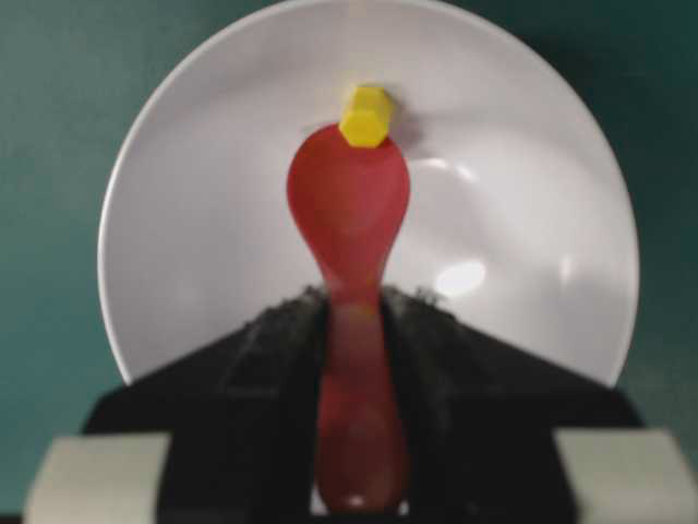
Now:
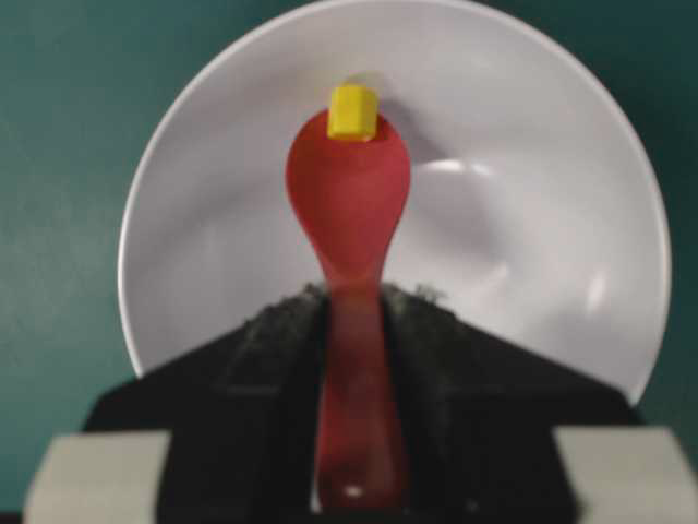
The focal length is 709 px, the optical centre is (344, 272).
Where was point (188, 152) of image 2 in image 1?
[176, 140]
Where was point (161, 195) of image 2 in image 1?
[150, 186]
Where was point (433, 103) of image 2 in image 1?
[432, 90]
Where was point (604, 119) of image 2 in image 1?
[604, 147]
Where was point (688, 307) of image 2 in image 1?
[670, 303]
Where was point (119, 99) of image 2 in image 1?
[103, 44]
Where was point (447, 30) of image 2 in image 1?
[449, 31]
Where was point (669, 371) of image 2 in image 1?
[643, 362]
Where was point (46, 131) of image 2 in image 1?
[29, 74]
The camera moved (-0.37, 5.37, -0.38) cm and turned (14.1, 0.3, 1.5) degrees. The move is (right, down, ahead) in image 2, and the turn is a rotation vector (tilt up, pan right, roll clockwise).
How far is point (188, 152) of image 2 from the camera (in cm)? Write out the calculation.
Match in image 1: (176, 140)
Lens distortion: small
With the camera's turn undone = (176, 140) rotated by (-14.1, -0.3, -1.5) degrees = (173, 320)
Disparity in y = 320 − 152 = 168 px
Pixels from centre = 320 − 272 = 48 px
Depth = (focal length × move down − pixels from centre × move ahead) / disparity = (709 × 5.37 − 48 × (-0.38)) / 168 = (3807.33 − (-18.24)) / 168 = 3825.57 / 168 = 22.8 cm
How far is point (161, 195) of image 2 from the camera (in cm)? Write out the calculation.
Match in image 1: (150, 186)
Lens distortion: small
With the camera's turn undone = (150, 186) rotated by (-14.1, -0.3, -1.5) degrees = (146, 367)
Disparity in y = 367 − 195 = 172 px
Pixels from centre = 367 − 272 = 95 px
Depth = (focal length × move down − pixels from centre × move ahead) / disparity = (709 × 5.37 − 95 × (-0.38)) / 172 = (3807.33 − (-36.1)) / 172 = 3843.43 / 172 = 22.3 cm
